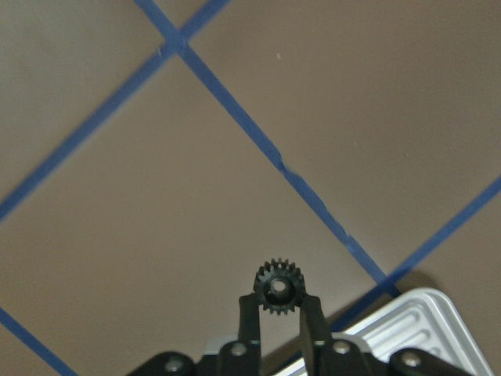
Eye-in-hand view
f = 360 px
The breadth of the small black bearing gear is about two centimetres.
